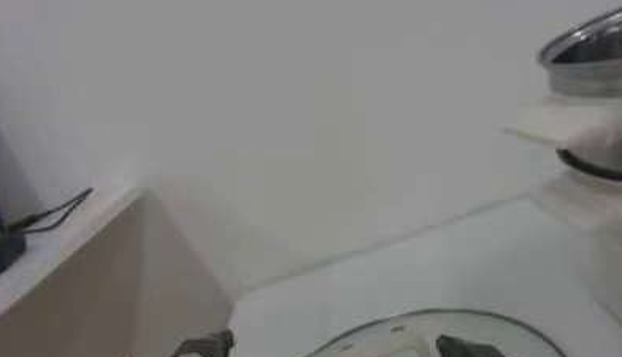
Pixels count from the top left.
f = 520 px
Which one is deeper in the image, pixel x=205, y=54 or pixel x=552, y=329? Pixel x=205, y=54
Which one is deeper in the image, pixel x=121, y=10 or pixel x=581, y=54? Pixel x=121, y=10
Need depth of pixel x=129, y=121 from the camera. Approx. 71.7 centimetres
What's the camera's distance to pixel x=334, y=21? Approx. 66.1 centimetres
